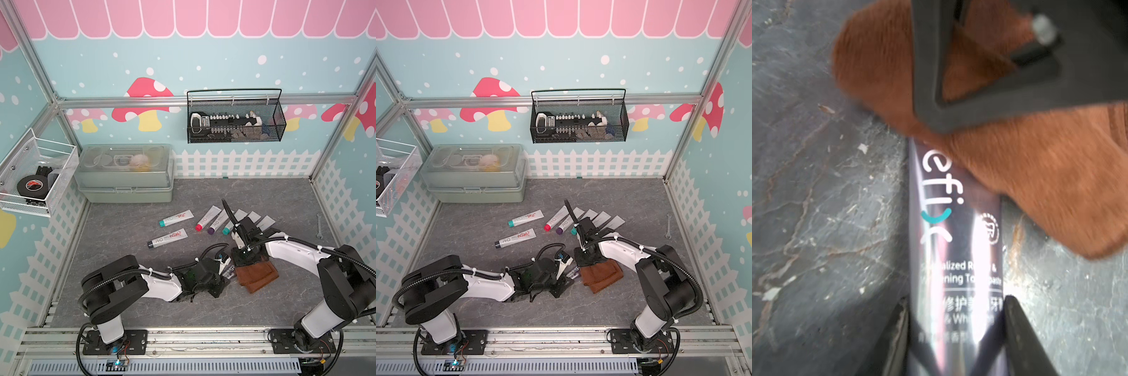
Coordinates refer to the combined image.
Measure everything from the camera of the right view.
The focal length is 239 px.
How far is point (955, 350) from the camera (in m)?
0.076
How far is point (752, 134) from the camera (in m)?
0.101
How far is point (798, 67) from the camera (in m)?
0.116
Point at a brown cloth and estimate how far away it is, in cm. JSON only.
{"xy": [1054, 182], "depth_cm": 9.9}
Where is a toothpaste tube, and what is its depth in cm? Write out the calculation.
Position in the image: (955, 229)
Edges: (909, 269), (1002, 269)
Span in pixels = 1002 - 909 = 93 px
Actual span ≈ 3.5 cm
Distance from the camera = focal length × actual span / span in pixels = 239 × 3.5 / 93 = 9.0 cm
